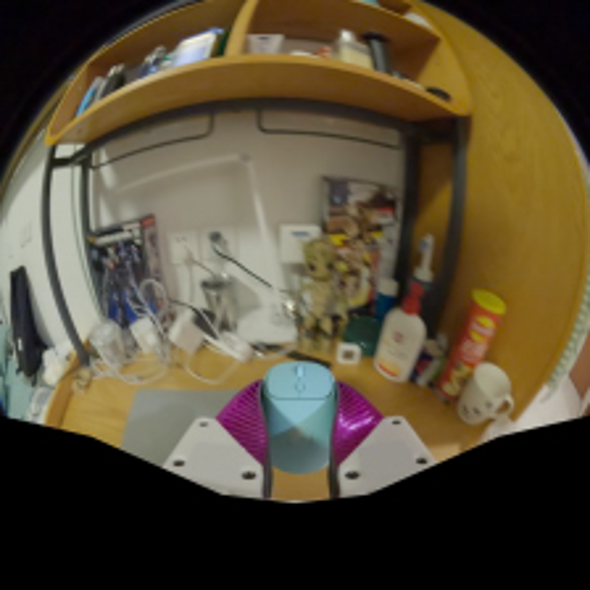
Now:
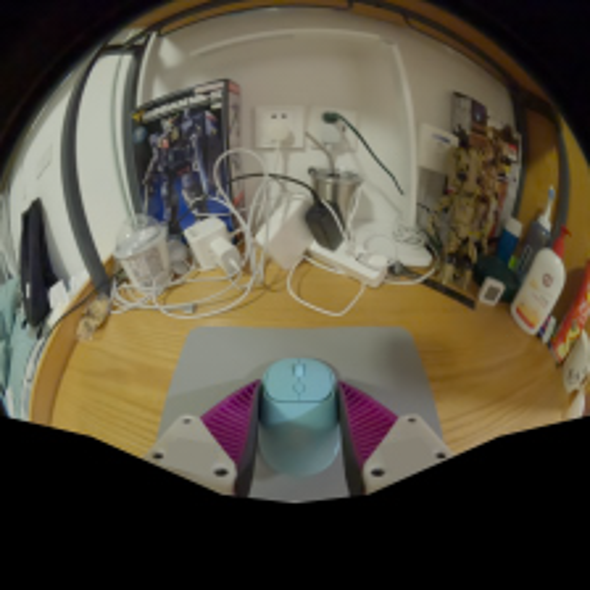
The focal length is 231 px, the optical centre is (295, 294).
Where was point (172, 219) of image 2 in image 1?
[123, 315]
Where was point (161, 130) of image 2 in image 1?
[108, 255]
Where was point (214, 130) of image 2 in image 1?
[139, 259]
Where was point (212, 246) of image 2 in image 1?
[146, 339]
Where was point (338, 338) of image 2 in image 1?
[211, 396]
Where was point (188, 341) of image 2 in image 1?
[135, 396]
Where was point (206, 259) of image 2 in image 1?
[145, 346]
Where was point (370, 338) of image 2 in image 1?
[229, 396]
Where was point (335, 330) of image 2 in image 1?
[210, 391]
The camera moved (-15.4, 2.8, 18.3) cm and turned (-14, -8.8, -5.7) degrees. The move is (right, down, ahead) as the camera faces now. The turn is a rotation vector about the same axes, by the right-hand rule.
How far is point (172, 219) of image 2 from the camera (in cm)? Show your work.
Same point in image 1: (123, 315)
Lens distortion: too large to triangulate
Estimated depth ≈ 36.4 cm
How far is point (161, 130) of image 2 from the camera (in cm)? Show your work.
Same point in image 1: (108, 255)
Lens distortion: too large to triangulate
Estimated depth ≈ 25.0 cm
